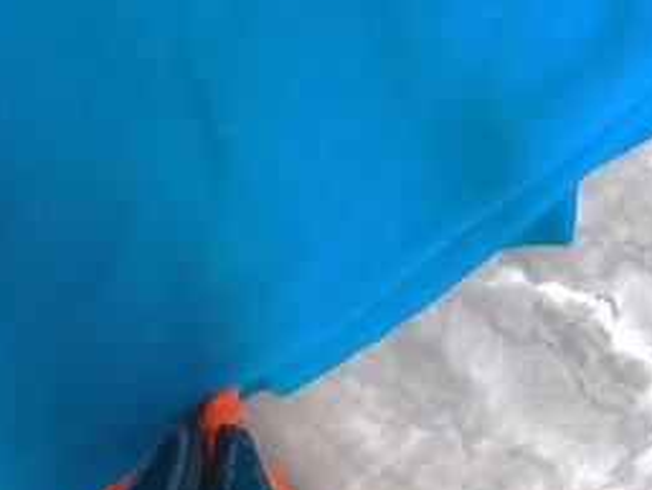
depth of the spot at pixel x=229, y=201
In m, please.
About 0.142 metres.
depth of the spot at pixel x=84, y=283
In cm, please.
It's about 13.5 centimetres away.
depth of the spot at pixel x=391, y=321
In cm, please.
Roughly 16.7 centimetres.
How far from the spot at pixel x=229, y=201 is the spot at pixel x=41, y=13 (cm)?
Around 3.6 centimetres.
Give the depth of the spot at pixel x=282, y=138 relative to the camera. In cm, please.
That's 14.3 centimetres.
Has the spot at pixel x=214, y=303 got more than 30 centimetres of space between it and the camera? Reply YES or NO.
NO
